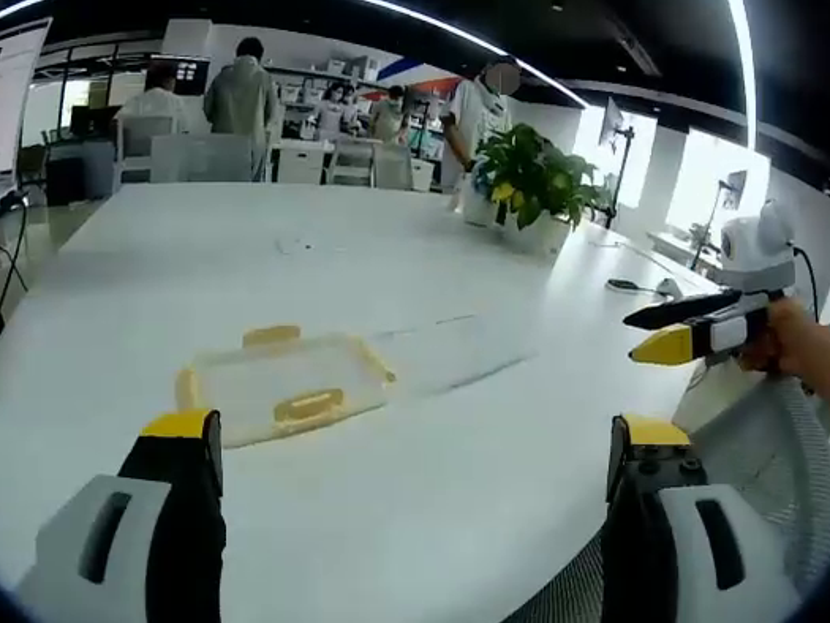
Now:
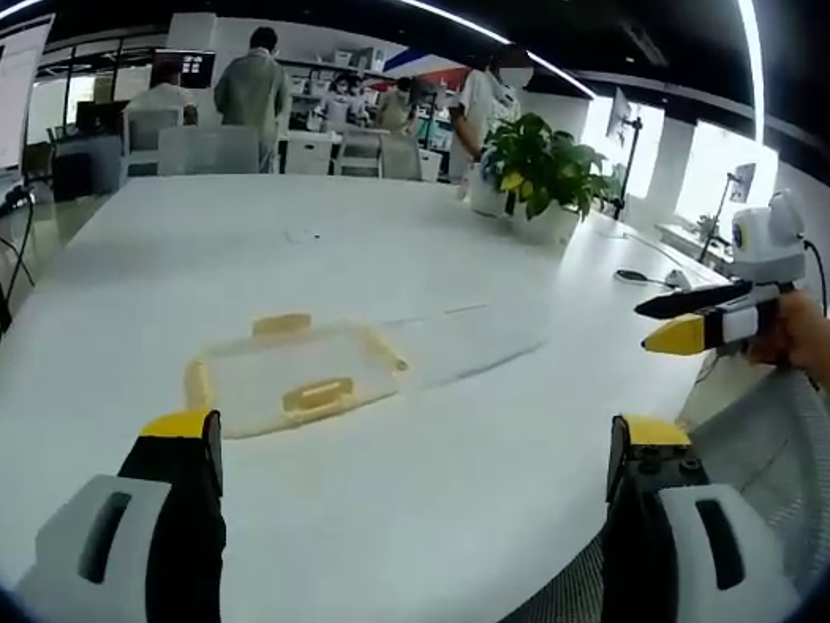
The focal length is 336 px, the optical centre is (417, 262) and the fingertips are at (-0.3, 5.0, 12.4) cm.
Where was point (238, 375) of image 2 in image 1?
[228, 385]
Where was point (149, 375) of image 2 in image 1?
[140, 383]
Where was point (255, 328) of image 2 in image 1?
[245, 339]
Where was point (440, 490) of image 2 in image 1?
[431, 499]
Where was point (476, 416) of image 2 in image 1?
[467, 426]
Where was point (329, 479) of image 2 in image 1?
[320, 488]
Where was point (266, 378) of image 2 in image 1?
[256, 388]
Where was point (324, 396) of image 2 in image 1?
[315, 406]
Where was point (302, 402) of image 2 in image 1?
[293, 412]
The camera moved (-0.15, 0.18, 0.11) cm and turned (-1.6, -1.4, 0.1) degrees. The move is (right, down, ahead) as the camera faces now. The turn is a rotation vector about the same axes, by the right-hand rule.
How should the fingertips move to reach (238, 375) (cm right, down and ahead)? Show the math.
Match in image 1: (228, 385)
Lens distortion: too large to triangulate
Estimated depth ≈ 25.7 cm
Right of the camera ≈ -16.1 cm
Down from the camera ≈ 10.1 cm
Offset = (right, down, depth) − fingertips = (-16.1, 10.1, 25.7) − (-0.3, 5.0, 12.4) = (-15.8, 5.1, 13.3) cm
Is that point where the fingertips would close? no
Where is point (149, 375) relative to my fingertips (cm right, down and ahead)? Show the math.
Match in image 1: (140, 383)
Lens distortion: too large to triangulate
Estimated depth ≈ 21.6 cm
Right of the camera ≈ -24.2 cm
Down from the camera ≈ 10.2 cm
Offset = (right, down, depth) − fingertips = (-24.2, 10.2, 21.6) − (-0.3, 5.0, 12.4) = (-23.9, 5.2, 9.2) cm
Is that point where the fingertips would close? no
